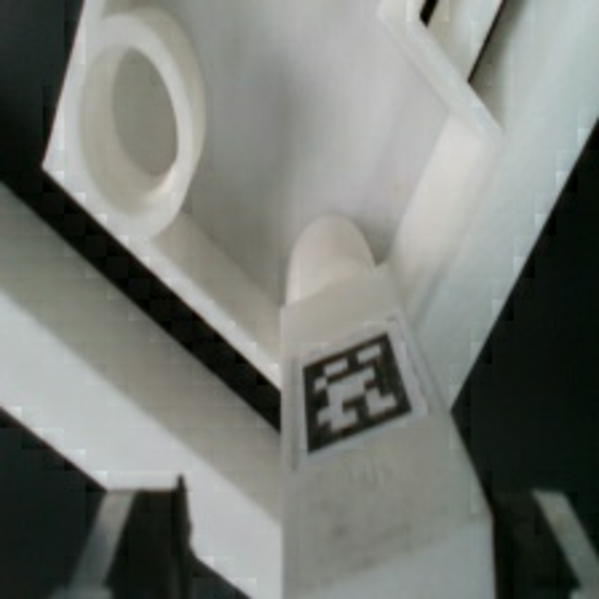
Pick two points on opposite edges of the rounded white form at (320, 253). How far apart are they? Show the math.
Real size ≈ 2.5 cm
Endpoints: (290, 267), (361, 236)
Size in the image = √((361 - 290)² + (267 - 236)²) = 77 px
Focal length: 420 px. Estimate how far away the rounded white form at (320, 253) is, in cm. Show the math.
Depth = focal length × real size / size in the image = 420 × 2.5 / 77 = 13.6 cm
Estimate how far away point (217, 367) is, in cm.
15.9
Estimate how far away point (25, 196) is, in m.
0.139
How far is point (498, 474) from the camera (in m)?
0.181
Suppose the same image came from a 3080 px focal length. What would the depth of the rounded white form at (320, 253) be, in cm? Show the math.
Depth = focal length × real size / size in the image = 3080 × 2.5 / 77 = 100.0 cm
